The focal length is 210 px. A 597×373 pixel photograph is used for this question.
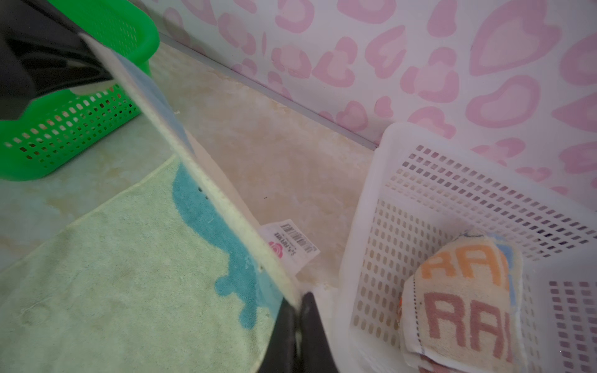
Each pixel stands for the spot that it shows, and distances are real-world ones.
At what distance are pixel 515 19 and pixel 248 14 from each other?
1.109 ft

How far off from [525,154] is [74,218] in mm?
608

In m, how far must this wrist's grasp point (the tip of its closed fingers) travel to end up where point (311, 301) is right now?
0.01

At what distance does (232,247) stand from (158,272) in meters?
0.08

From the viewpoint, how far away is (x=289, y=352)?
6.3cm

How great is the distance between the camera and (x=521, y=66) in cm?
24.3

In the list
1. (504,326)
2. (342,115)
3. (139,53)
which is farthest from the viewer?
(342,115)

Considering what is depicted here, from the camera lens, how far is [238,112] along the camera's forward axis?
35.4cm

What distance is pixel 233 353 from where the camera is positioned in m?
0.22

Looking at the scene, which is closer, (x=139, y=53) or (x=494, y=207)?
(x=139, y=53)

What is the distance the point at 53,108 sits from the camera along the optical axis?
19.6 centimetres

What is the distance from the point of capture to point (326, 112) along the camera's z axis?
403mm

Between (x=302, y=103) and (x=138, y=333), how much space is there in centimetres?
39.4

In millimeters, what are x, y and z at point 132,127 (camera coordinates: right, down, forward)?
(-241, -82, 305)

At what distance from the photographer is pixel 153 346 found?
0.681 feet

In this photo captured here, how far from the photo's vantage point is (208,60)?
16.37 inches

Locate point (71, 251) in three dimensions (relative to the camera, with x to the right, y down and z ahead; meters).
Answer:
(-0.248, 0.066, 0.228)

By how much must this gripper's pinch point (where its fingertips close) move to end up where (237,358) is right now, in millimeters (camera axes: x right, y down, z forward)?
(-61, 116, 121)

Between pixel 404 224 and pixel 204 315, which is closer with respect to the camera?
pixel 204 315

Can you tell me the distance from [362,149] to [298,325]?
1.099 feet

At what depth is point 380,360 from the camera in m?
0.24

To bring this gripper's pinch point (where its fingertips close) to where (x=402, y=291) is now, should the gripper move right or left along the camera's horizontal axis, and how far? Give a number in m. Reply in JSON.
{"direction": "right", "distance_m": 0.127}

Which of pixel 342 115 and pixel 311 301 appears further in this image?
pixel 342 115

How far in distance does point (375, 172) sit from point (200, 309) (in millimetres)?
234

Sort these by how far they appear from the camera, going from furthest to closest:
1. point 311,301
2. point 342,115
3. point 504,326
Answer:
point 342,115
point 504,326
point 311,301

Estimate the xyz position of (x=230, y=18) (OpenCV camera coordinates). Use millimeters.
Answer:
(-110, -263, 346)

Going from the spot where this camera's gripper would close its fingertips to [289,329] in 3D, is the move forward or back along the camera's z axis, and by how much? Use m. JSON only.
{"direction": "back", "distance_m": 0.023}
